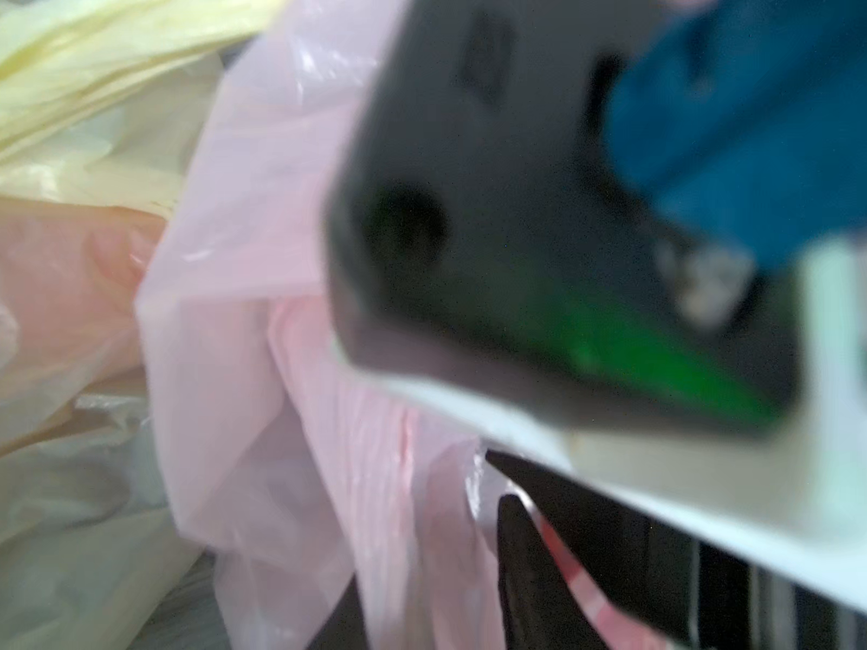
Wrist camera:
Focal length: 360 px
How far off is the tied yellow bag located at 26,71 from the hand's fingertips? I need it in centimeters.
13.8
